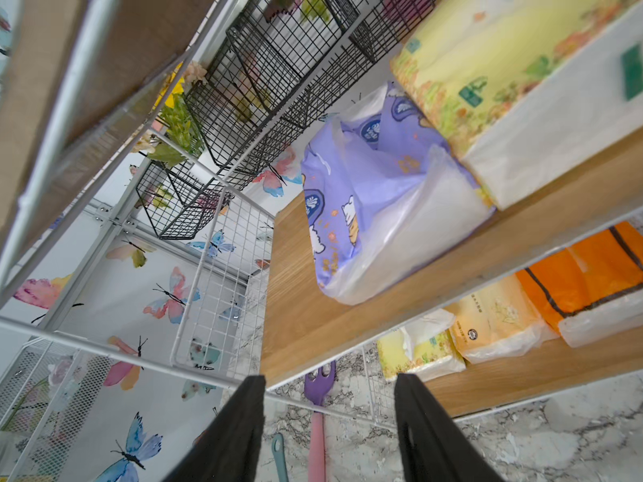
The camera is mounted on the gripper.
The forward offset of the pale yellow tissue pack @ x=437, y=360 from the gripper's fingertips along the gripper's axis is 15.7 cm.
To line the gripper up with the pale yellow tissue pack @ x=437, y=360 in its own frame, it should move 13.0 cm right and 16.5 cm down.
